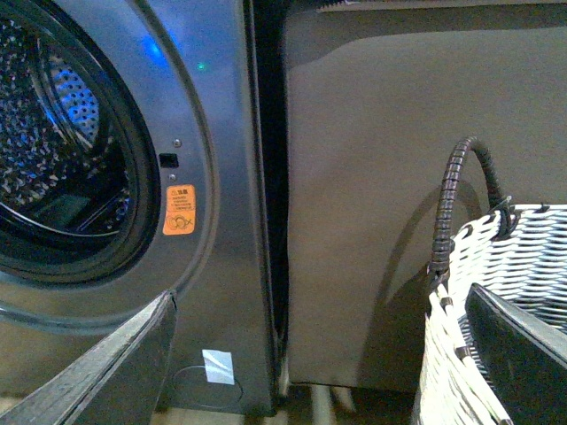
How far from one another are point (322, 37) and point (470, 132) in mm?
158

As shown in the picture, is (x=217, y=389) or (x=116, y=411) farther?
(x=217, y=389)

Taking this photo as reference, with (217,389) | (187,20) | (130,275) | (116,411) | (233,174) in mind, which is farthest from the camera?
(217,389)

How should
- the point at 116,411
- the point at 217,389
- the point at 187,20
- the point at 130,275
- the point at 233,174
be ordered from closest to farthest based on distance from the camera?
the point at 116,411
the point at 187,20
the point at 233,174
the point at 130,275
the point at 217,389

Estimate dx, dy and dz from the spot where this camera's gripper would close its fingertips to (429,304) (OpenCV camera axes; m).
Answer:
(0.090, 0.037, 0.137)

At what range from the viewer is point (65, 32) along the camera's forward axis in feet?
0.995

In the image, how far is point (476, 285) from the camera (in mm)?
97

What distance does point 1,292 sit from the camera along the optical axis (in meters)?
0.497

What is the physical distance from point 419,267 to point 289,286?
162 mm

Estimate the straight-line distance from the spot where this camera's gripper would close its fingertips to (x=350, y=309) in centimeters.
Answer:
37.6

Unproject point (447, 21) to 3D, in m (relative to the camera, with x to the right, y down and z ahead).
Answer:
(0.131, -0.156, 0.279)

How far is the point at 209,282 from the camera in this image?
42.6cm

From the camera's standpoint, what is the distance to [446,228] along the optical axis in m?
0.233

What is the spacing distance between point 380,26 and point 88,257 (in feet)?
1.405

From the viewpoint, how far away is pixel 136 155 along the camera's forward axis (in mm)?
360

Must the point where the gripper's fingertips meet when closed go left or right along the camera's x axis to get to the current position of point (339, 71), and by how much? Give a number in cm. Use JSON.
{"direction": "right", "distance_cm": 4.1}

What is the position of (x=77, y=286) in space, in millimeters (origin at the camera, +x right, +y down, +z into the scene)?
(-279, 95, 473)

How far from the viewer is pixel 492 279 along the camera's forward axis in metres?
0.375

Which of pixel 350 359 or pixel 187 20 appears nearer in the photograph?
pixel 187 20

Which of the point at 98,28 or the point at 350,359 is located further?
the point at 350,359

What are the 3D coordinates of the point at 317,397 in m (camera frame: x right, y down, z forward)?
(0.054, 0.291, 0.564)

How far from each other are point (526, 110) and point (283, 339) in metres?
0.406

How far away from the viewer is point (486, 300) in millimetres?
90

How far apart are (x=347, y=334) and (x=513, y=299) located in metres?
0.204

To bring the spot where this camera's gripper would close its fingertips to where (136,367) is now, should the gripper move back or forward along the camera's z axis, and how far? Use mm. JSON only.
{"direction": "back", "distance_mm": 23}

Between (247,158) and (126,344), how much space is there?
0.277 metres

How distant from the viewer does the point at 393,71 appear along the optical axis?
0.987 feet
